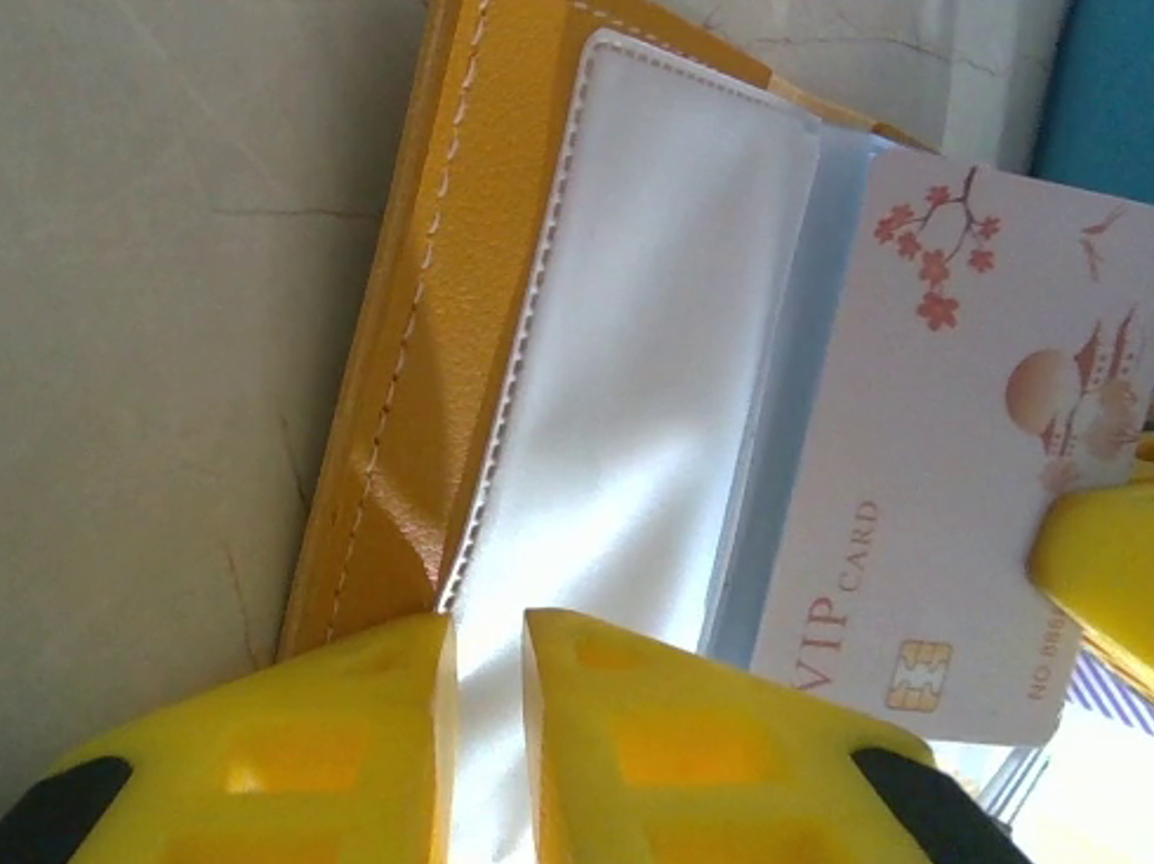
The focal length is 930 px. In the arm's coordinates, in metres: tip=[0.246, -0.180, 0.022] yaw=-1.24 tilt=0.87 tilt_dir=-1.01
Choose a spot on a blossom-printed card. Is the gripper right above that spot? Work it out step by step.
Blossom-printed card: pixel (999, 330)
Spot straight below the gripper: (471, 652)
Offset right in the picture ≈ 0.083 m
Offset up in the picture ≈ 0.020 m
Picture right, in the arm's axes = (cos(yaw), sin(yaw)) = (cos(-1.24), sin(-1.24)) = (0.325, -0.946)
Picture up, in the arm's axes = (-sin(yaw), cos(yaw)) = (0.946, 0.325)
Move = offset right * picture right + offset up * picture up = 0.083 * (0.325, -0.946) + 0.020 * (0.946, 0.325) = (0.046, -0.072) m
Goal = tip + move = (0.246, -0.180) + (0.046, -0.072) = (0.292, -0.252) m
Distance to move = sqrt(0.046^2 + (-0.072)^2) = 0.085 m
Lined up (within 0.02 m)? 0.085 >= 0.02, so no
